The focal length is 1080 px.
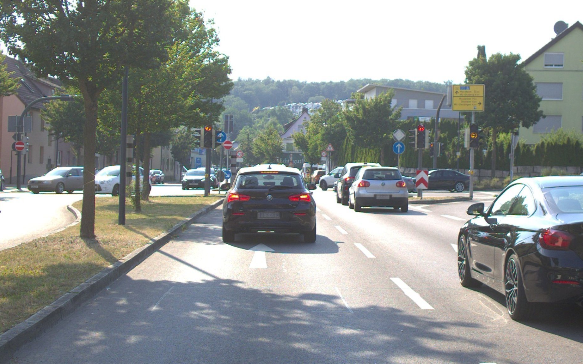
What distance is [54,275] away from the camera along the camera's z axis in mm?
13060

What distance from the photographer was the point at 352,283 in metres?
13.7

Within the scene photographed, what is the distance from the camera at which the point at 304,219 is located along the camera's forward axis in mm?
19758

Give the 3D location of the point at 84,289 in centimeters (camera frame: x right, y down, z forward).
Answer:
(-224, 116, 1175)

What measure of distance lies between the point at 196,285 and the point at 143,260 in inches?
85.7

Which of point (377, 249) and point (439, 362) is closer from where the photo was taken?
point (439, 362)

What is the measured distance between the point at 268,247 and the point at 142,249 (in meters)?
3.18

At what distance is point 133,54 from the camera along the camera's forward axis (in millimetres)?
17062

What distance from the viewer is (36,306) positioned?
404 inches

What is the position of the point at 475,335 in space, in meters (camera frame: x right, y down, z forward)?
(1.63, 1.36, 9.66)

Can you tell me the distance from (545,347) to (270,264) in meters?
7.46

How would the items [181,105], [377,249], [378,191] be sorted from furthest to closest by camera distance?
1. [378,191]
2. [181,105]
3. [377,249]

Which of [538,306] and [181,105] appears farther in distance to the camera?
[181,105]

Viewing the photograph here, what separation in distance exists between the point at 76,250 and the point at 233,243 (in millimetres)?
4367

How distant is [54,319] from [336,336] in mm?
2493

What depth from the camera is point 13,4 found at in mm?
17155

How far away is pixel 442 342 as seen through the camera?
9.25m

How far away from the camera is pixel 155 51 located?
704 inches

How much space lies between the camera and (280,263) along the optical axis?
16366 millimetres

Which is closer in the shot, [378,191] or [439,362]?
[439,362]

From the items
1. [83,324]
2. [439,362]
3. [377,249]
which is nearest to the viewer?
[439,362]

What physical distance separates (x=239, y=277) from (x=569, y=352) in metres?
6.21

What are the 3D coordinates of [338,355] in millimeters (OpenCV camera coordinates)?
(376, 1371, 8607)
